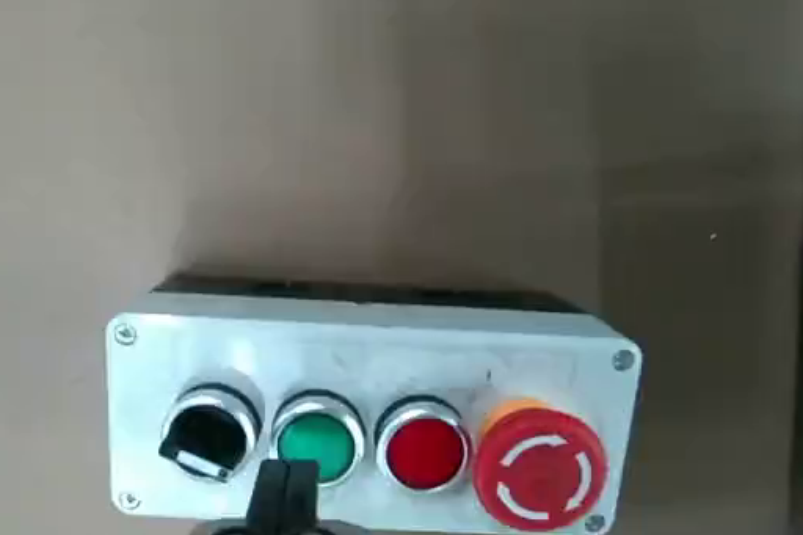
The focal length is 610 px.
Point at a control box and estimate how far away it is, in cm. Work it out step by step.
Pixel: (449, 411)
Opposite edges: (109, 396), (631, 418)
Span in the image = sqrt((631 - 109)**2 + (418 - 396)**2) = 522 px
Actual span ~ 16.7 cm
Distance from the camera = focal length * actual span / span in the image = 610 * 16.7 / 522 = 19.5 cm
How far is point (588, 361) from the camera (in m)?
0.190
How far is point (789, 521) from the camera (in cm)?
27.4
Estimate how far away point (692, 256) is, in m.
0.249
